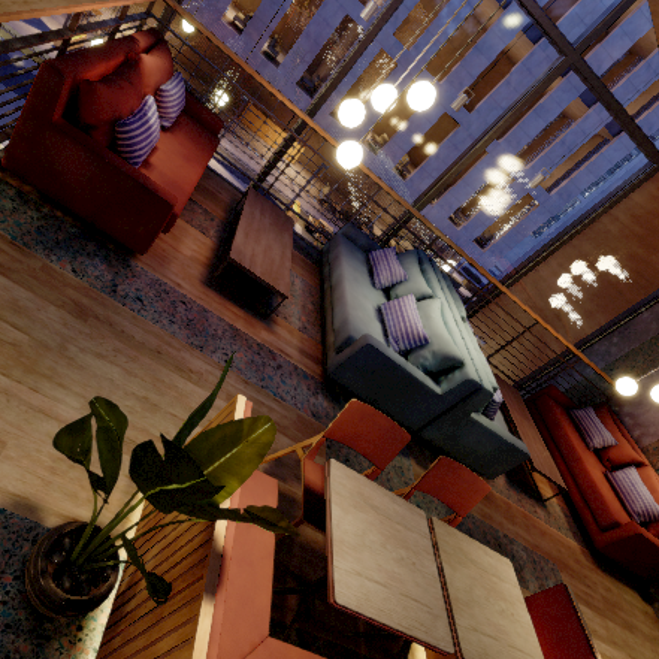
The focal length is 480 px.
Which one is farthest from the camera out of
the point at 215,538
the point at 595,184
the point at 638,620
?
the point at 595,184

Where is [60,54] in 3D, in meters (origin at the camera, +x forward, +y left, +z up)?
(3.01, 1.80, 1.83)

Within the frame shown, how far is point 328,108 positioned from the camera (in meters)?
21.9

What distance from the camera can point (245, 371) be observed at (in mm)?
3482

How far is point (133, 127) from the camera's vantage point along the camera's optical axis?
3.08 meters

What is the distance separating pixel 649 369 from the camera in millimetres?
7580

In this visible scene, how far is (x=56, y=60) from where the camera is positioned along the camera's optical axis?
265 cm

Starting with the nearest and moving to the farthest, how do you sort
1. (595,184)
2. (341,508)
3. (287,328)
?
(341,508) → (287,328) → (595,184)

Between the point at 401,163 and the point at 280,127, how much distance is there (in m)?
8.64

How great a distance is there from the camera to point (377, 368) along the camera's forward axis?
3.99m

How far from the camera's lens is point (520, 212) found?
27491 mm

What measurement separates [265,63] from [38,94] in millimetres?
20702

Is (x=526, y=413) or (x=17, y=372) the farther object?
(x=526, y=413)

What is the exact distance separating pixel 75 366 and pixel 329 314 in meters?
2.60

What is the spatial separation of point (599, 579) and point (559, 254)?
6620mm

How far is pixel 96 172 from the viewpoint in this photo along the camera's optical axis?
294cm

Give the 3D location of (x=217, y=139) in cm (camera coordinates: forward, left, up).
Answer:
(486, 118, 196)

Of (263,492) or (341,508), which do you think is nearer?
(341,508)

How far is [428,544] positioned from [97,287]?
243cm

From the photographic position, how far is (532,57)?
69.8 feet

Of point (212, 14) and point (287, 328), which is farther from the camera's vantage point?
point (212, 14)

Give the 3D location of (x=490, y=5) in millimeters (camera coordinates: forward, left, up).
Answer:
(21511, -6798, 13967)

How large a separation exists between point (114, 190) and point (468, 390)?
10.4 feet
